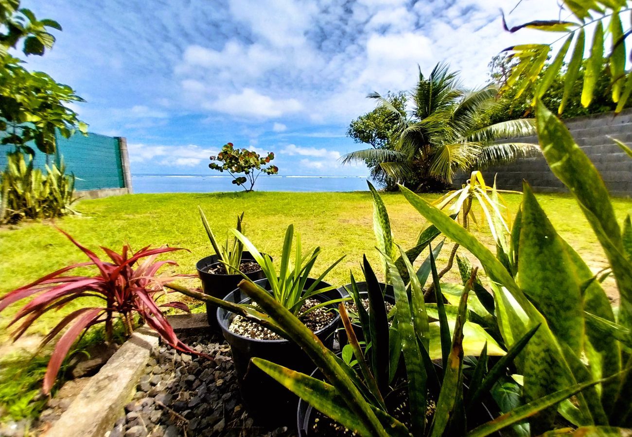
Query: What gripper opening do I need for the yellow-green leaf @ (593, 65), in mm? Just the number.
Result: 32
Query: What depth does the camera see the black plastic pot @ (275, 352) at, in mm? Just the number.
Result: 706
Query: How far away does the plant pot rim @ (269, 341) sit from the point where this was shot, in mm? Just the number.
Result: 700
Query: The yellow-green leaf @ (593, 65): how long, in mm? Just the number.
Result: 177
